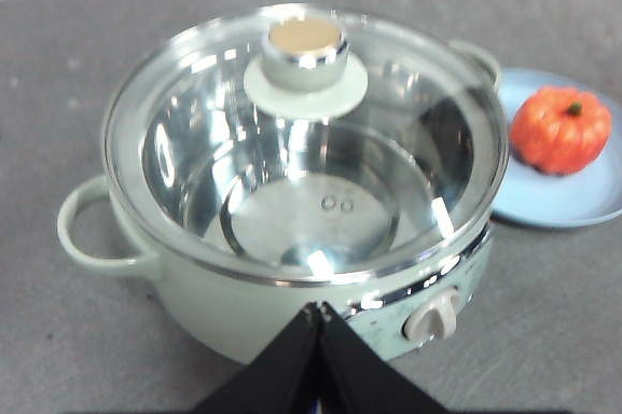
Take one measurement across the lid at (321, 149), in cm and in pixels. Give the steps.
Real size ≈ 23.4 cm
Endpoints: (109, 115), (499, 178)
Apparent size = sqrt((499 - 109)^2 + (178 - 115)^2) = 395 px
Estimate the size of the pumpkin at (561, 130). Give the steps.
Real size ≈ 7.5 cm
Endpoints: (519, 109), (600, 149)
Apparent size = sqrt((600 - 519)^2 + (149 - 109)^2) = 90 px
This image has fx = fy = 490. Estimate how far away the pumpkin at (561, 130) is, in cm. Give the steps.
Distance = focal length * real size / apparent size = 490 * 7.5 / 90 = 40.8 cm
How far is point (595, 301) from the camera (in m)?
0.378
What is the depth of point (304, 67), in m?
0.247
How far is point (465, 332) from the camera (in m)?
0.363
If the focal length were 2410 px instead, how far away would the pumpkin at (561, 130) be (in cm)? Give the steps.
Distance = focal length * real size / apparent size = 2410 * 7.5 / 90 = 200.8 cm
